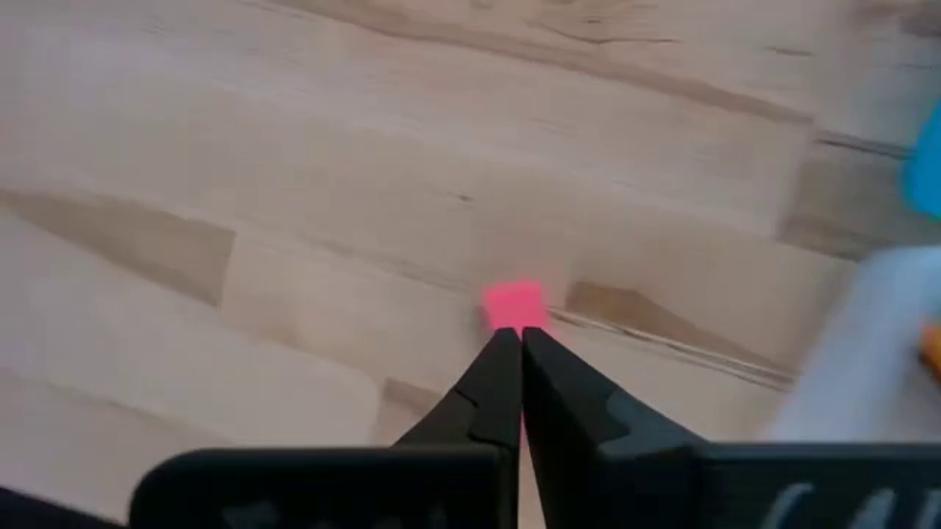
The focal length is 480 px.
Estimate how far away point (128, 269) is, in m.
0.185
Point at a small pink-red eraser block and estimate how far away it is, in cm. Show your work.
Pixel: (515, 307)
Edges: (486, 315), (541, 302)
Apparent size = sqrt((541 - 486)^2 + (315 - 302)^2) = 57 px
Actual size: about 2.0 cm
Distance = focal length * actual size / apparent size = 480 * 2.0 / 57 = 16.8 cm
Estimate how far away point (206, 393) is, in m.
0.188
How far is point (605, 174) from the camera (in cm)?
16.5
